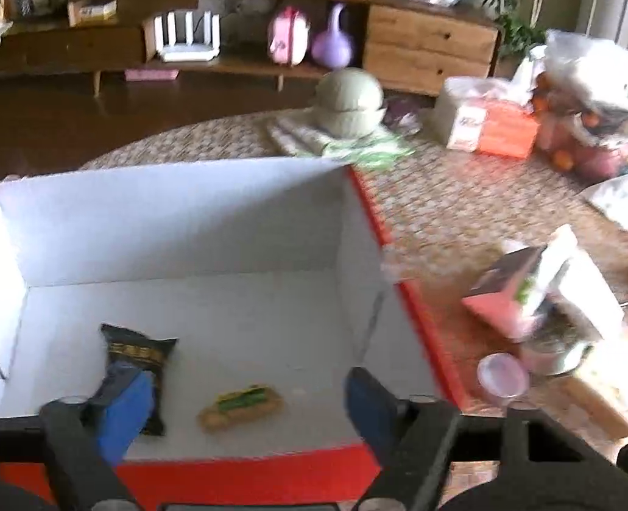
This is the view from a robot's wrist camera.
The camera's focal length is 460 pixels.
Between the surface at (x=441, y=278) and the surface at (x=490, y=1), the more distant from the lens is the surface at (x=490, y=1).
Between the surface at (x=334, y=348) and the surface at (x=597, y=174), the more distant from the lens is the surface at (x=597, y=174).
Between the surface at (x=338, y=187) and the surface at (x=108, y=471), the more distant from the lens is the surface at (x=338, y=187).
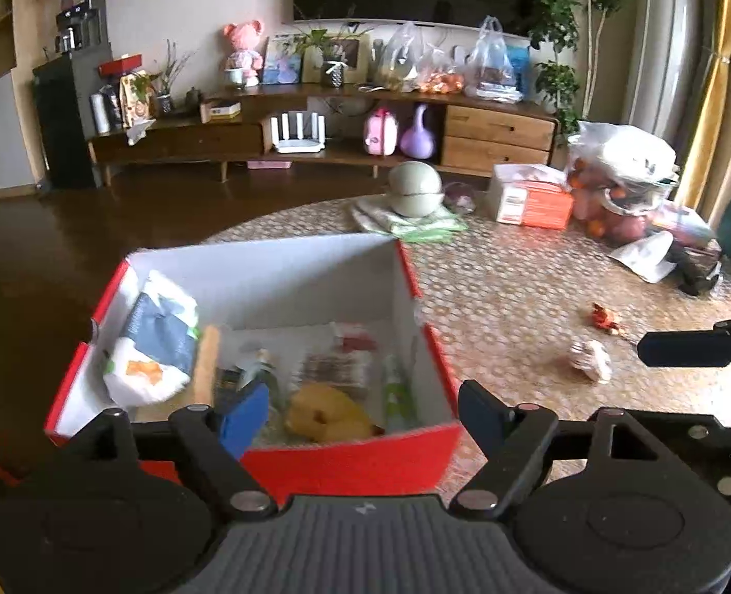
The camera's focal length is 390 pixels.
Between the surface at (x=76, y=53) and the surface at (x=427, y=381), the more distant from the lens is the surface at (x=76, y=53).
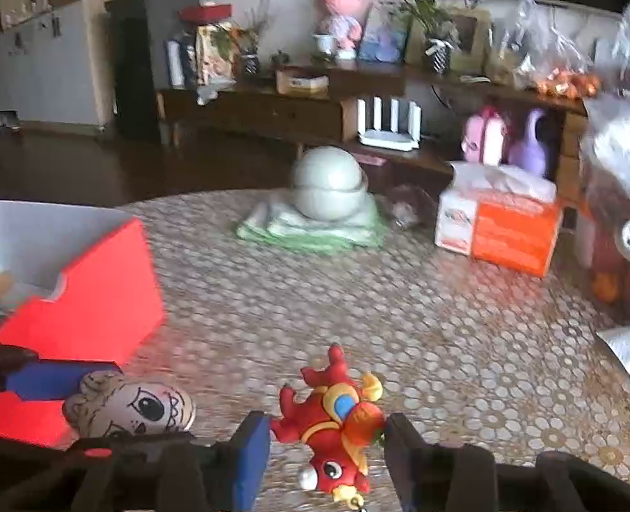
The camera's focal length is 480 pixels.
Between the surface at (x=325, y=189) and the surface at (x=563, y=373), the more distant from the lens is the surface at (x=325, y=189).
